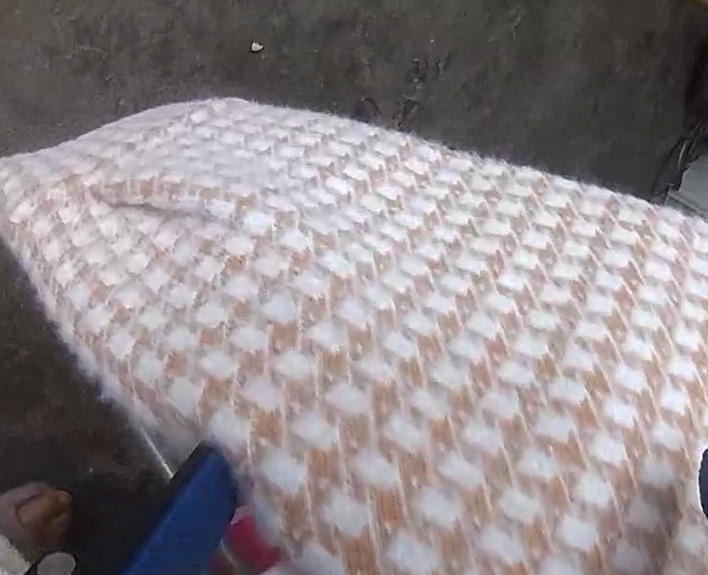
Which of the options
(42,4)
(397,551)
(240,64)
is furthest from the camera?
(240,64)

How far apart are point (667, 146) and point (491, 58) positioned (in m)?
0.881

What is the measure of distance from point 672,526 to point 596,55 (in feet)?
2.882

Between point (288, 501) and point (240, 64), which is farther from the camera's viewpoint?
point (240, 64)

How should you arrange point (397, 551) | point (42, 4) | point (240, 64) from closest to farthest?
point (397, 551) → point (42, 4) → point (240, 64)

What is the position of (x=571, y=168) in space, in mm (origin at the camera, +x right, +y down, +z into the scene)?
(383, -215, 975)

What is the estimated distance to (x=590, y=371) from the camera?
0.411 feet

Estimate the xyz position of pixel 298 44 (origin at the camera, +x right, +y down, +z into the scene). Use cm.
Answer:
(-5.6, -21.3, 48.6)

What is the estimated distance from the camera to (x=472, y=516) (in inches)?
4.01

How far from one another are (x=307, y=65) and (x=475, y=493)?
1.552ft

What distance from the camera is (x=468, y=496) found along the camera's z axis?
104mm

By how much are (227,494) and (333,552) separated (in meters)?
0.026

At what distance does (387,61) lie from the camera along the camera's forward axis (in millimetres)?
564

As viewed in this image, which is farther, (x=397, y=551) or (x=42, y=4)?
(x=42, y=4)

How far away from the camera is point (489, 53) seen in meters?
0.655

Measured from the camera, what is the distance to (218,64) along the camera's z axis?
446mm

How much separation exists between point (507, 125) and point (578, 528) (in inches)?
29.06

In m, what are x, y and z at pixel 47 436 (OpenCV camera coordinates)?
(-0.310, 0.144, 0.511)

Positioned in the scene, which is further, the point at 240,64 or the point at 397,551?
the point at 240,64

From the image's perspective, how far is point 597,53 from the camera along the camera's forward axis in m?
0.811

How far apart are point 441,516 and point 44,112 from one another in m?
0.396

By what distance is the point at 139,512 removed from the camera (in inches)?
3.53

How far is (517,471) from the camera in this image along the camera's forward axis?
108mm
